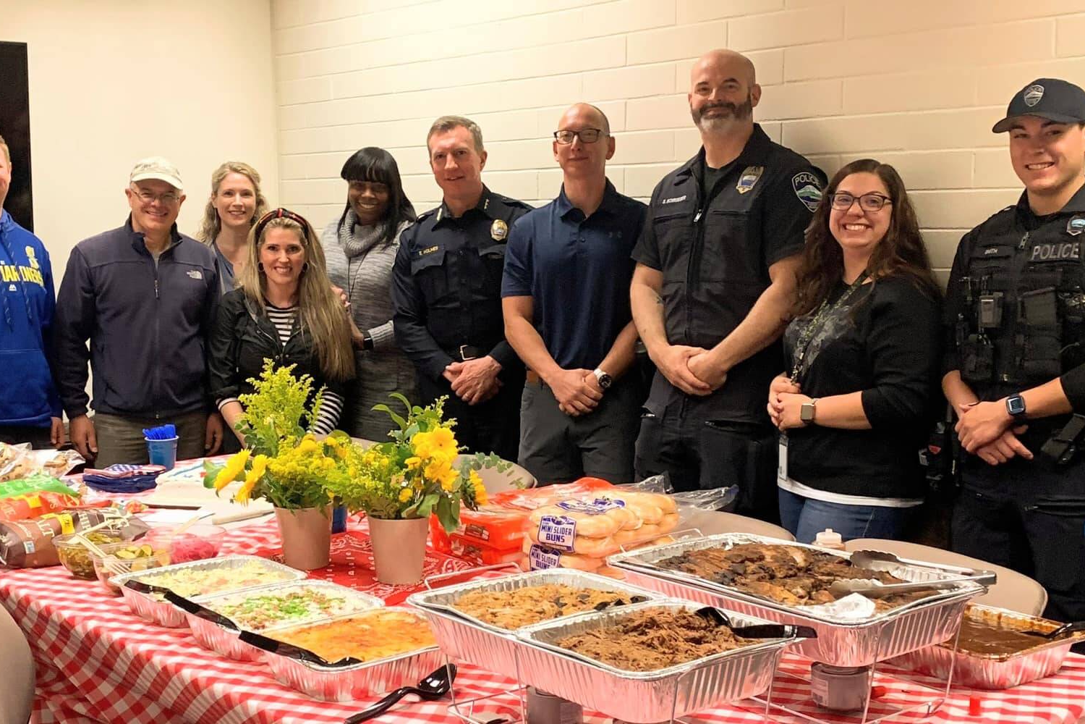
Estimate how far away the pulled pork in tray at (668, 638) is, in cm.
159.4
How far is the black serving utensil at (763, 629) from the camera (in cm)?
155.8
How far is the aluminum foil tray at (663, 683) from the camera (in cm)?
148.0
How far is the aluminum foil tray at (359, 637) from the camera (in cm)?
172.8
